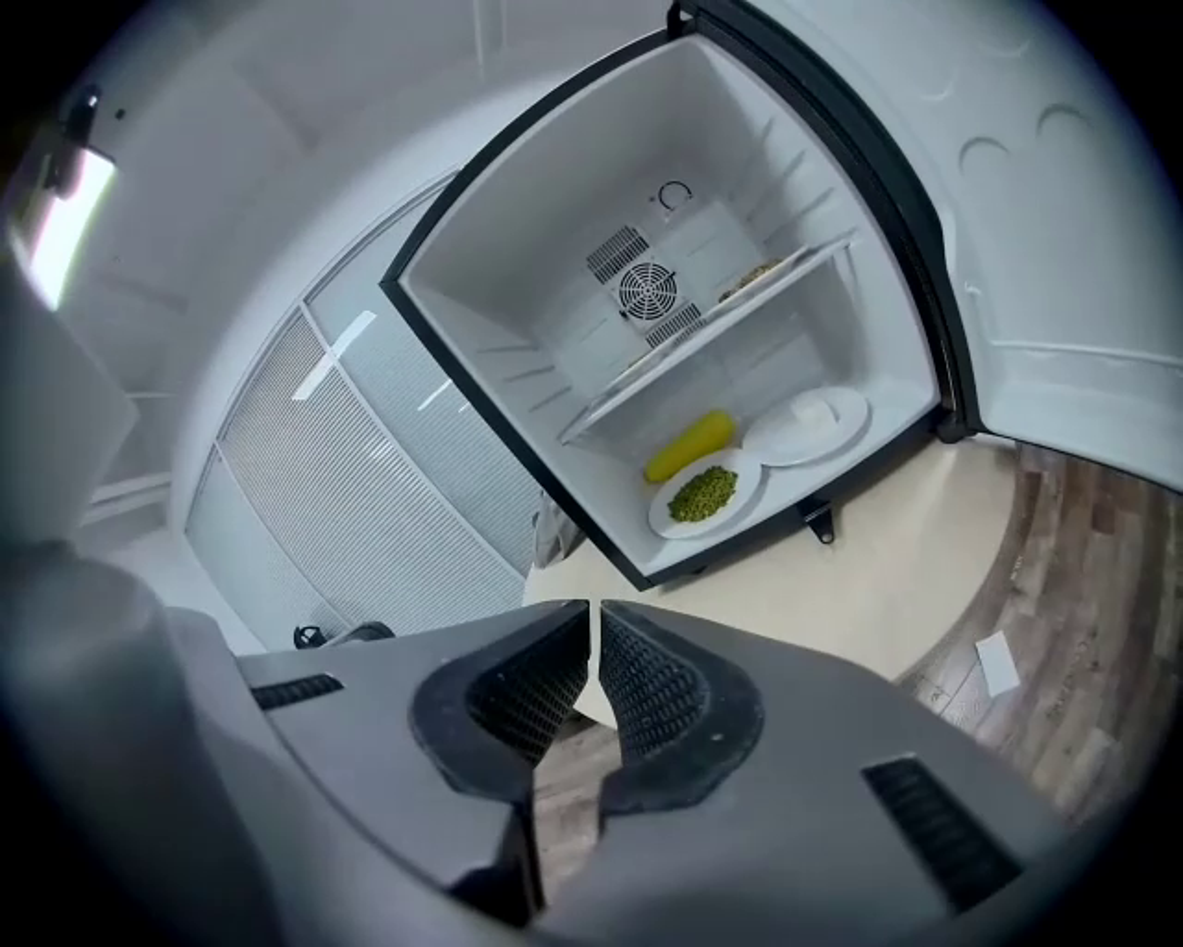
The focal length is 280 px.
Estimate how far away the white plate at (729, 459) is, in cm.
33.3
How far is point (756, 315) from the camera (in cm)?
34.2
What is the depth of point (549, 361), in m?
0.407
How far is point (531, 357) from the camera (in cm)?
35.8
